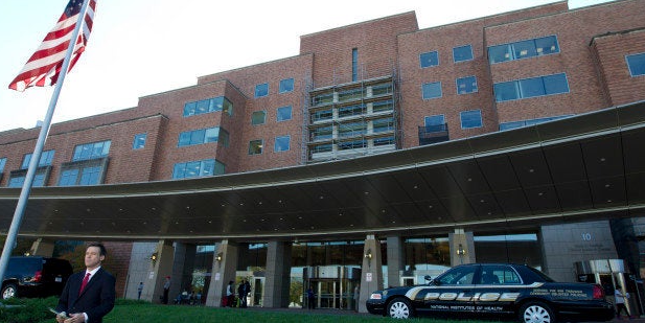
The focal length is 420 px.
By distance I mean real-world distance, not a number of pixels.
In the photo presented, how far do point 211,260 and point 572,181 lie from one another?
28.3 metres

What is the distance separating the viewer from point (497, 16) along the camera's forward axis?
33247 mm

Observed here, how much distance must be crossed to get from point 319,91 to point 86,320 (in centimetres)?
3464

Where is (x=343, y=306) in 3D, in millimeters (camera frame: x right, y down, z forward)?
(1487, 10350, 29596)

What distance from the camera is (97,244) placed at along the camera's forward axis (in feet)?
17.9

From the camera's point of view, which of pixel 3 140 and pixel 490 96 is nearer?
pixel 490 96

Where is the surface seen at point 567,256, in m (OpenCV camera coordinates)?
(13.93, 5.42, 23.65)

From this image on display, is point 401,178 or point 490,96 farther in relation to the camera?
point 490,96

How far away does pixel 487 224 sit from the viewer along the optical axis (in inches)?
889

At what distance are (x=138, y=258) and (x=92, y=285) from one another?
1347 inches

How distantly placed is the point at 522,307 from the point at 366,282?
15.9 m

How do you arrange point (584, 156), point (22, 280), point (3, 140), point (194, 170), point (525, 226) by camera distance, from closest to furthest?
1. point (584, 156)
2. point (22, 280)
3. point (525, 226)
4. point (194, 170)
5. point (3, 140)

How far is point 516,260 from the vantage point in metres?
26.0

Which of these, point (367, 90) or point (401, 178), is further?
point (367, 90)

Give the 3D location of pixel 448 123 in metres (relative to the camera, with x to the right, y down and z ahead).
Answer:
(9.54, -2.84, 31.34)

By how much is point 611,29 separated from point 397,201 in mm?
19452

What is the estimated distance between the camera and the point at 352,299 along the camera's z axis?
29830 millimetres

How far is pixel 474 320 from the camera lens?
33.1 feet

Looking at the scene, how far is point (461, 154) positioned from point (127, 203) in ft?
64.4

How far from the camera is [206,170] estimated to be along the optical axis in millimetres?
35479

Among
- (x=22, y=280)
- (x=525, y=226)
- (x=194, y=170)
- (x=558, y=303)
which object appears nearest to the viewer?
(x=558, y=303)

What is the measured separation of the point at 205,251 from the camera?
1432 inches

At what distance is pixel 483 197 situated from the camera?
1926 cm
